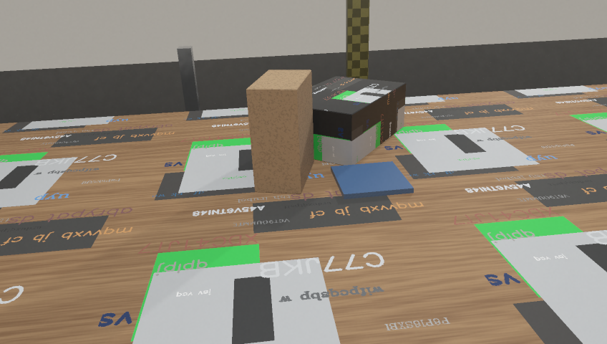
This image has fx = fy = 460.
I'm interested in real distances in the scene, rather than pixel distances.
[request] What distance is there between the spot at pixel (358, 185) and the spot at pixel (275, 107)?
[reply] 12 cm
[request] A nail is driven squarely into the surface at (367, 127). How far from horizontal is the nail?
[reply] 0 deg
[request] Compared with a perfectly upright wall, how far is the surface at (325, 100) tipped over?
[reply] 90 deg
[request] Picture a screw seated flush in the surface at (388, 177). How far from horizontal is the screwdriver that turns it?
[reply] 90 deg
